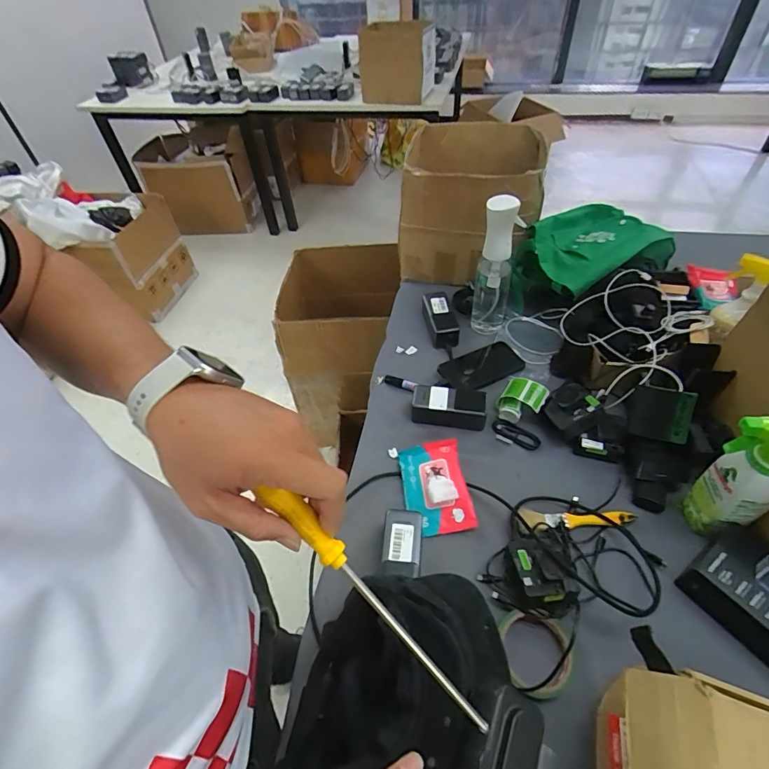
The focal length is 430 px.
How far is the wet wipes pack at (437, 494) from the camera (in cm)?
66.6
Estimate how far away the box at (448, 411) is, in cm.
75.0
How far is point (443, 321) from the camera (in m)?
0.870
